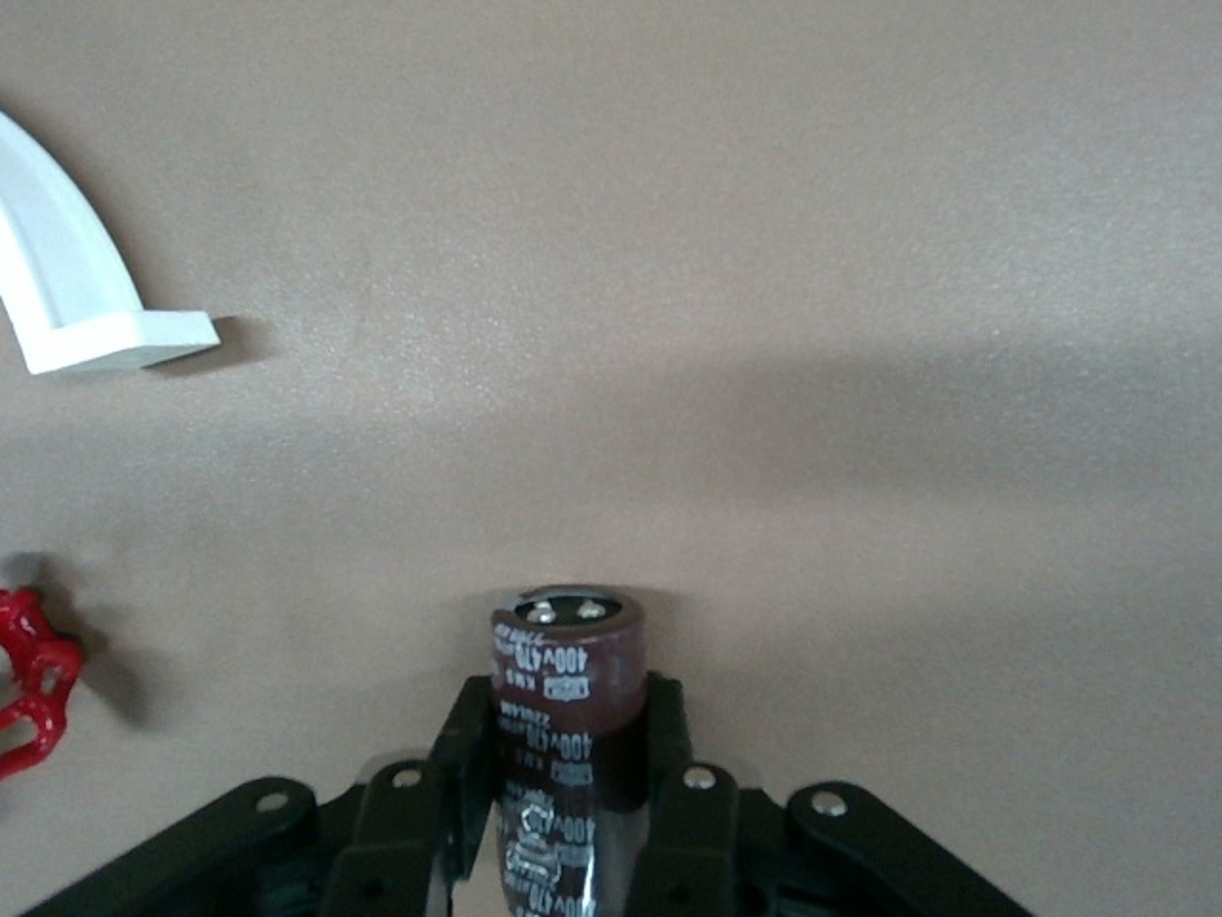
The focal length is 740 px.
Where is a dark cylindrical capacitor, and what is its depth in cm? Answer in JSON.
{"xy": [569, 669], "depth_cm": 13.1}
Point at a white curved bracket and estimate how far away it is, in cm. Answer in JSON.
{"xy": [79, 316], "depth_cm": 14.8}
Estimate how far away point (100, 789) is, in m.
0.180
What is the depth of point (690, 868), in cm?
8.9
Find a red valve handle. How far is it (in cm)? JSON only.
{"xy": [48, 660], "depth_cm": 16.4}
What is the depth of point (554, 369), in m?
0.156
